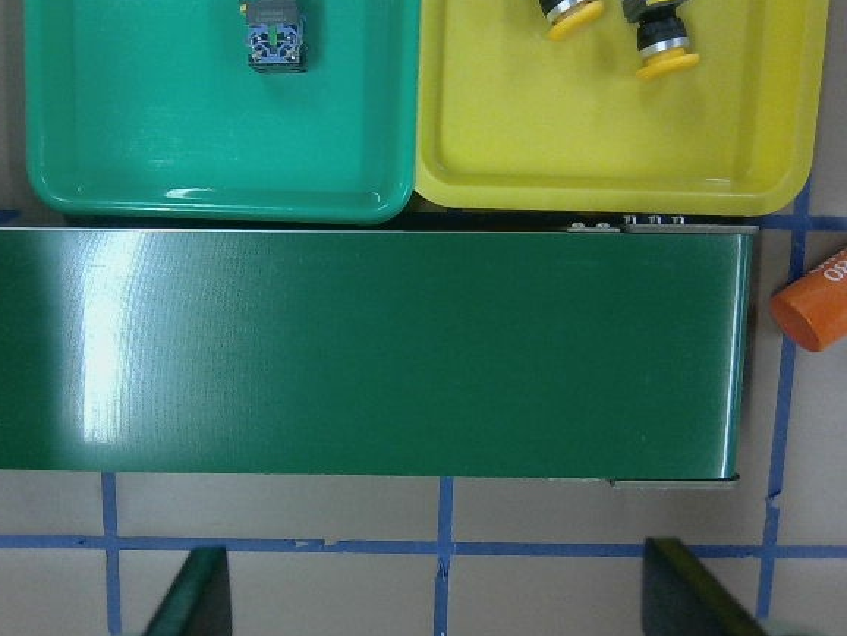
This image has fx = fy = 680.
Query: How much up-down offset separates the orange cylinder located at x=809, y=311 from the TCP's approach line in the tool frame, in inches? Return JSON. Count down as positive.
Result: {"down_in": -1.0}
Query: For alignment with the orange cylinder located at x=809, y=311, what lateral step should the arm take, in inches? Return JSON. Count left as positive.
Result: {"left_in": -10.6}
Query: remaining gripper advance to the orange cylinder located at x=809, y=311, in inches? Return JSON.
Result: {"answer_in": 11.5}
